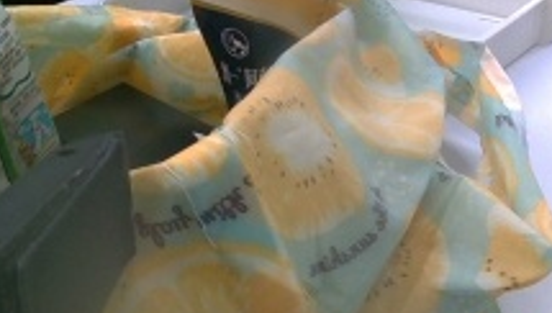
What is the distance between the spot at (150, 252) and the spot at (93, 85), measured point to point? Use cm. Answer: 20.0 centimeters
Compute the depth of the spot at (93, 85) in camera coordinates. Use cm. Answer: 29.5 centimeters
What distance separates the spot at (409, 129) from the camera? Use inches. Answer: 6.4 inches
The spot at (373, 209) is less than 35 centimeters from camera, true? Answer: yes
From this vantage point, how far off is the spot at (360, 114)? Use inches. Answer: 6.3 inches
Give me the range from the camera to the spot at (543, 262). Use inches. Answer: 5.7 inches
